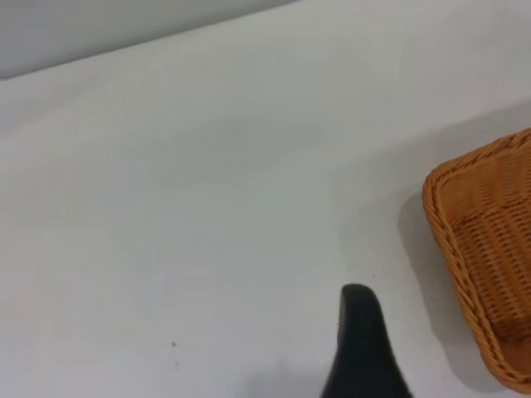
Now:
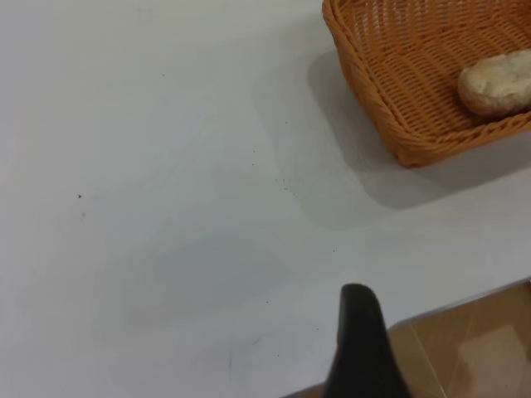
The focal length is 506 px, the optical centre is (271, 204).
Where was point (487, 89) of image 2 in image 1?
out of view
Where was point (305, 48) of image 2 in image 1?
[398, 185]
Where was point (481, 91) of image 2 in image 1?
out of view
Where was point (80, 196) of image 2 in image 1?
[173, 344]
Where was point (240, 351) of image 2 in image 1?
out of view
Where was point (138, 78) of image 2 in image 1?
[228, 212]
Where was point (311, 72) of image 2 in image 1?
[402, 216]
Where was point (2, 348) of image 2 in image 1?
out of view
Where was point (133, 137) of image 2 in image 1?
[223, 281]
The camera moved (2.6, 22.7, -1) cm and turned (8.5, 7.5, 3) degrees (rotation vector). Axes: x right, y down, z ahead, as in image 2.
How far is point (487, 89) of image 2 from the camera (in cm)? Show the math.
Match in image 1: out of view, so can't triangulate
Depth ≈ 45.4 cm
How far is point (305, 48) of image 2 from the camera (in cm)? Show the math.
Match in image 1: (398, 185)
Lens distortion: small
With the camera's turn undone = (398, 185) rotated by (-8.5, -7.5, -3) degrees = (331, 255)
Disparity in y = 255 - 48 = 207 px
Pixels from centre = 255 - 204 = 51 px
Depth = (focal length · move down - pixels from centre · move ahead) / disparity = (506 · 22.7 - 51 · (-1)) / 207 = (11486.2 - (-51)) / 207 = 11537.2 / 207 = 55.7 cm
